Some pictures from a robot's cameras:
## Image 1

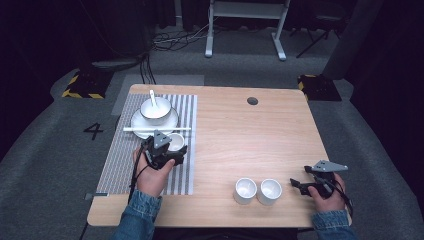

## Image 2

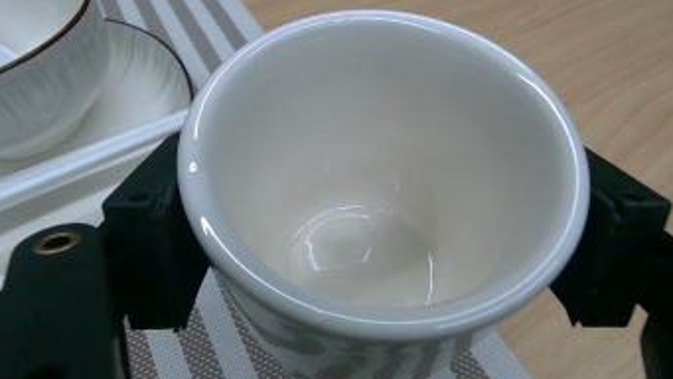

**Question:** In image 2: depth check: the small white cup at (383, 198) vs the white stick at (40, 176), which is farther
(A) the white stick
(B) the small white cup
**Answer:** A

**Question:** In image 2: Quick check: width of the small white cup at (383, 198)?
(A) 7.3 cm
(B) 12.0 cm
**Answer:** A

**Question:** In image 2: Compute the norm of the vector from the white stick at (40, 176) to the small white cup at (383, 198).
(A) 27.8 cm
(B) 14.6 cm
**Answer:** B

